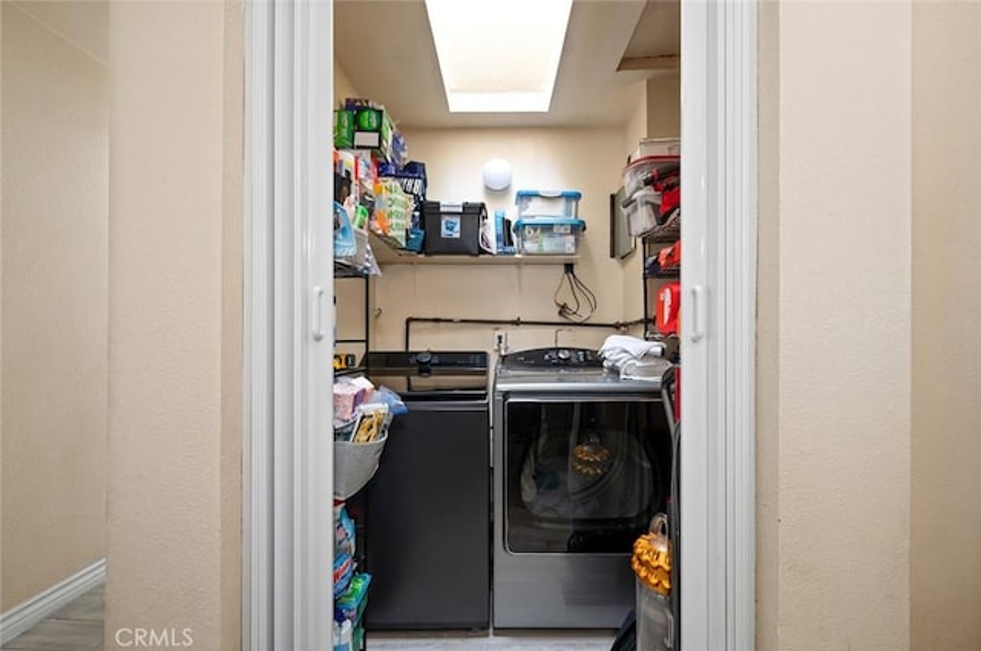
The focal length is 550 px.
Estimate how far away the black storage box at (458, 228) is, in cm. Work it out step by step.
Endpoints: (423, 217), (486, 217)
True span ≈ 33.1 cm
Span in the image = 486 − 423 = 63 px
Distance = focal length × true span / span in the image = 550 × 33.1 / 63 = 289.0 cm
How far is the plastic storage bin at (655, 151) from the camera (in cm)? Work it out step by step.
Endpoints: (630, 155), (680, 150)
True span ≈ 20.1 cm
Span in the image = √((680 − 630)² + (155 − 150)²) = 50 px
Distance = focal length × true span / span in the image = 550 × 20.1 / 50 = 221.1 cm
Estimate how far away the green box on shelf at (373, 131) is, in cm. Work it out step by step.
Endpoints: (381, 107), (381, 155)
True span ≈ 17.4 cm
Span in the image = 155 − 107 = 48 px
Distance = focal length × true span / span in the image = 550 × 17.4 / 48 = 199.4 cm
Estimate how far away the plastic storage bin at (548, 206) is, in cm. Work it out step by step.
Endpoints: (514, 204), (579, 204)
True span ≈ 36.0 cm
Span in the image = 579 − 514 = 65 px
Distance = focal length × true span / span in the image = 550 × 36.0 / 65 = 304.6 cm
